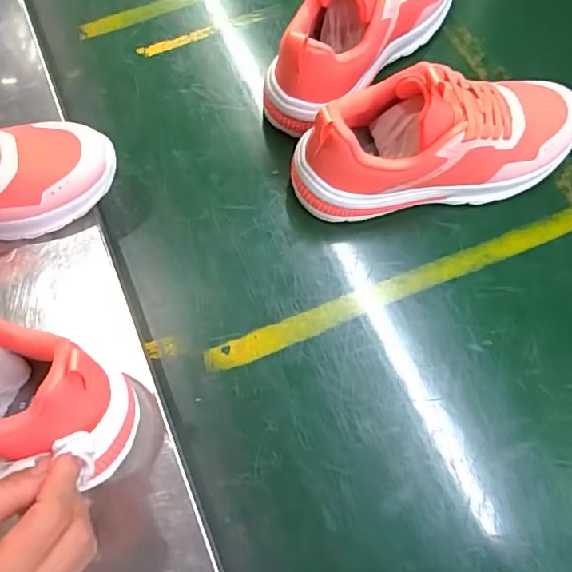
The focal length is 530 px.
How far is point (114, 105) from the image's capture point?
46.4cm

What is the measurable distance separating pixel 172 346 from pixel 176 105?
0.22 metres

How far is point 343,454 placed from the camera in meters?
0.40

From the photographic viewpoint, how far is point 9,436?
27.5 cm

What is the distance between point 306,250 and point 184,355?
129 millimetres

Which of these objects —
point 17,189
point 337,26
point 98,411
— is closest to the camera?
point 98,411

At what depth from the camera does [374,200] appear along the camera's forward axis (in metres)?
0.41

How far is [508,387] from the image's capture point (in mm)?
415

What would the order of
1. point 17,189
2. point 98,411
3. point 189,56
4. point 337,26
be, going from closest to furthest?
point 98,411
point 17,189
point 337,26
point 189,56

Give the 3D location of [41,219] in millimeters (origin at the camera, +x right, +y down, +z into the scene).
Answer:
(-183, -51, 373)

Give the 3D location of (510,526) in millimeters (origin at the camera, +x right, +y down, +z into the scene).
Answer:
(147, 156, 390)

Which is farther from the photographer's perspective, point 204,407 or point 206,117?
point 206,117

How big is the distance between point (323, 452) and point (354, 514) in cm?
4.2

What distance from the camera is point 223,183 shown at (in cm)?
44.3

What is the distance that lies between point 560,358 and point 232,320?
247 mm

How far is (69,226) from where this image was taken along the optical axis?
0.40 m

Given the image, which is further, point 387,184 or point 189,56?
point 189,56

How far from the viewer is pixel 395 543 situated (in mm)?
382

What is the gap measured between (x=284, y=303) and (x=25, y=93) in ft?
1.34

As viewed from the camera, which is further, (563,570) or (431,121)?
(563,570)

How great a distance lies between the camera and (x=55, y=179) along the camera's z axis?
356 millimetres

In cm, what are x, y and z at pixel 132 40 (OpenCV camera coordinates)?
(-15.4, -24.6, 48.5)

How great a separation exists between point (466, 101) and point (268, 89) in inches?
6.11
